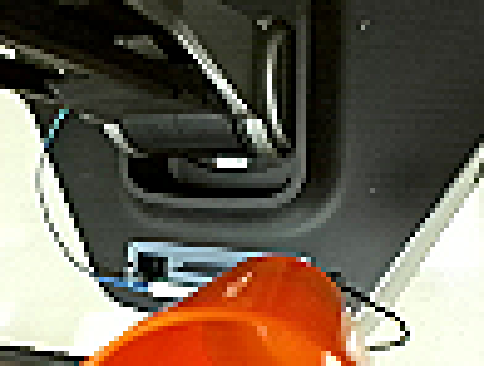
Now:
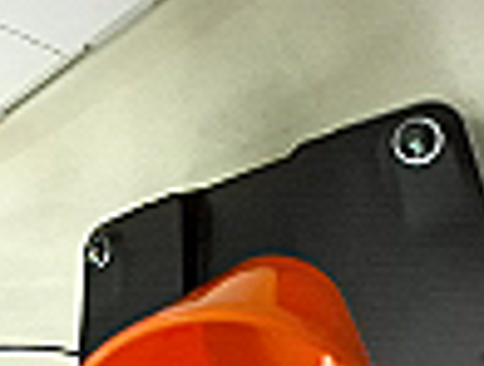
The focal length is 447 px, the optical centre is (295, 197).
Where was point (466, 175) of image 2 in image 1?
out of view
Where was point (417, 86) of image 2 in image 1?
out of view
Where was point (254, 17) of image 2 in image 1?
out of view
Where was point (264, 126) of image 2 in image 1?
out of view
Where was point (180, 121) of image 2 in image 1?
out of view
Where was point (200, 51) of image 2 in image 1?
out of view
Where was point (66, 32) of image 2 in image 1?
out of view
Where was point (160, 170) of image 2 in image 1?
out of view
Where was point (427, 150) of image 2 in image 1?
out of view
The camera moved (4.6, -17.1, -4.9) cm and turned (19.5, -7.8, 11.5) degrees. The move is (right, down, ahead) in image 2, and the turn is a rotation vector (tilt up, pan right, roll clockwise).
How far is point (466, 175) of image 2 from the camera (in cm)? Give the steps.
Same point in image 1: out of view, so can't triangulate
Estimated depth ≈ 47.0 cm
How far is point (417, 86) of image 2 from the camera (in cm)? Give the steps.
Same point in image 1: out of view, so can't triangulate
Estimated depth ≈ 80.9 cm
